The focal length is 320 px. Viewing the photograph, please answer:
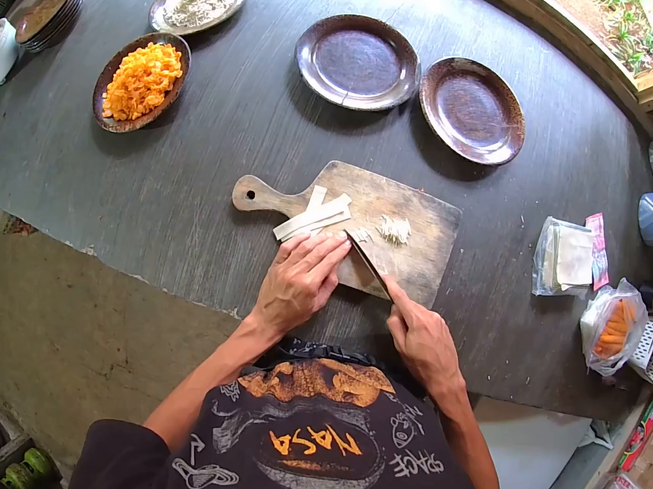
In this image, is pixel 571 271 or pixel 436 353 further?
pixel 571 271

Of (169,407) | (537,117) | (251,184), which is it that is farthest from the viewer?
(537,117)

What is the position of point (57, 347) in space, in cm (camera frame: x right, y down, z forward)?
(-168.7, 60.0, 135.3)

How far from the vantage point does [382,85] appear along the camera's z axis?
0.437m

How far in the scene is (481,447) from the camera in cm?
33.2

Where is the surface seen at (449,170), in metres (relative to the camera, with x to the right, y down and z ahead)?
(0.190, -0.118, 0.455)

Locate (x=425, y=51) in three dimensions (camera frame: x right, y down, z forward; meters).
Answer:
(0.174, -0.336, 0.451)

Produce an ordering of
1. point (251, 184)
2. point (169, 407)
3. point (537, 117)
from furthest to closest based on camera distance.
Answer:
point (537, 117), point (251, 184), point (169, 407)

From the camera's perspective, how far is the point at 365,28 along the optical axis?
1.406 feet

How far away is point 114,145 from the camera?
1.384ft

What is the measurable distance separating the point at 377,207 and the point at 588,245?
43.5 cm

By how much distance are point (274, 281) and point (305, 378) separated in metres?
0.128

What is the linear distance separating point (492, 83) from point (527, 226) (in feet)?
0.841

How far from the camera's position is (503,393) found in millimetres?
473

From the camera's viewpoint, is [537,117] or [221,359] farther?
[537,117]

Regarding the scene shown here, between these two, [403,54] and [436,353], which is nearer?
[436,353]

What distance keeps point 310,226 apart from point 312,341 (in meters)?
0.165

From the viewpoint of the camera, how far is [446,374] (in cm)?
35.9

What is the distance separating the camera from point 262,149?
0.438 metres

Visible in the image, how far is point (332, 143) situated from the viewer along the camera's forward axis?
444mm

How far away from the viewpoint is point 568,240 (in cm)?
44.5

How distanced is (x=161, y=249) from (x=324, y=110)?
0.320m

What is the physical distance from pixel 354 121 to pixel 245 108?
164mm
